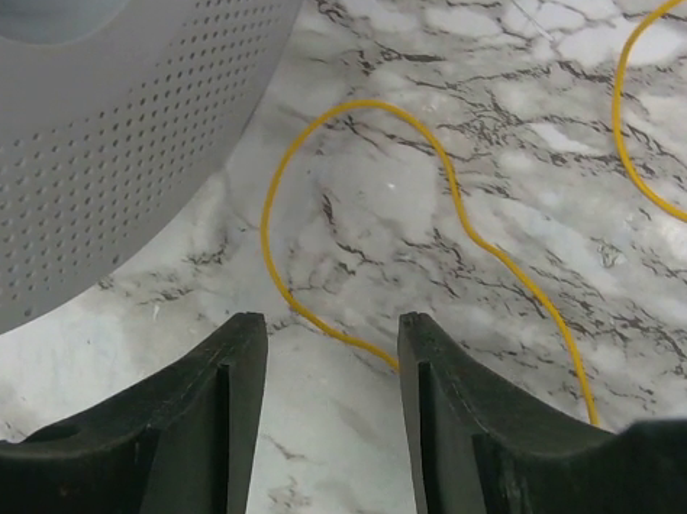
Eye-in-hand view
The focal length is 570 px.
- measured depth of the spot at (x=434, y=491): 0.10 m
- sensor-to-spot at (x=258, y=268) distance: 0.21 m
- distance from the spot at (x=168, y=228) to the spot at (x=221, y=388): 0.13 m
- range to the spot at (x=280, y=504): 0.21 m
- measured depth of the spot at (x=221, y=388): 0.10 m
- distance camera to the spot at (x=32, y=173): 0.13 m
- distance between the spot at (x=434, y=491) and the spot at (x=464, y=194): 0.11 m
- the spot at (x=464, y=194) z-depth: 0.18 m
